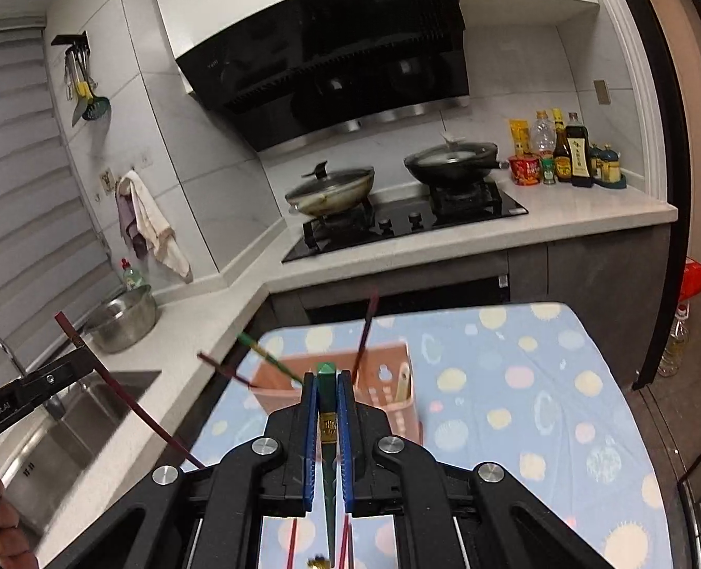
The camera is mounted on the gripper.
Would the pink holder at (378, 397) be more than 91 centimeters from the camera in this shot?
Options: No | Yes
No
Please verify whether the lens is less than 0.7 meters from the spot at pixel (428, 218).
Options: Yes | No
No
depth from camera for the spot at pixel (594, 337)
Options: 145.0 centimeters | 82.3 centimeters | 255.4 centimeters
82.3 centimeters
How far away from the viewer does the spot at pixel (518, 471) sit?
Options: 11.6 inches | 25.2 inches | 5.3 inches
11.6 inches
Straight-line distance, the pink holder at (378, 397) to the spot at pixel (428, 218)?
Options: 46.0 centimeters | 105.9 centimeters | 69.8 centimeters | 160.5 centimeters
69.8 centimeters
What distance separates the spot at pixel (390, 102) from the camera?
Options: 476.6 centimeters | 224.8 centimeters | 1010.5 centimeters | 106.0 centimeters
106.0 centimeters
